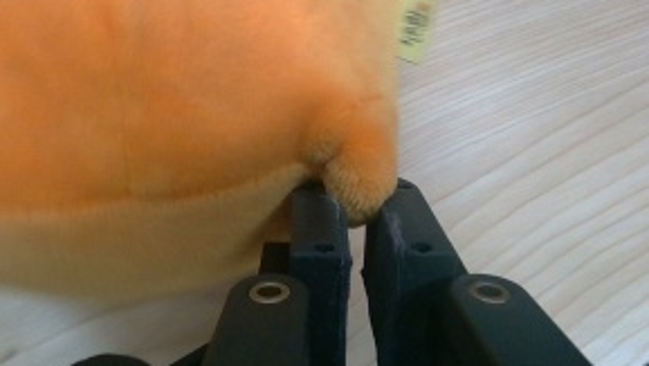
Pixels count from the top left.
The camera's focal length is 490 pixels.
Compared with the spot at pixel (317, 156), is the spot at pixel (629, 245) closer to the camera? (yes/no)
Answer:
No
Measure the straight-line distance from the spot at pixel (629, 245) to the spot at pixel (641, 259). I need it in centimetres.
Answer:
0.5
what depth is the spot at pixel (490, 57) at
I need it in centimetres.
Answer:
18.2
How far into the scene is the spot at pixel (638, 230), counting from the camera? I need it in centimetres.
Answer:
15.2
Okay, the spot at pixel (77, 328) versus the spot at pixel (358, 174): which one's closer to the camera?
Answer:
spot at pixel (358, 174)
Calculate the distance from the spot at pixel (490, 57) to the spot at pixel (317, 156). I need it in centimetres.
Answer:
11.1
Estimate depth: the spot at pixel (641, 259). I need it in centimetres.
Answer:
14.8
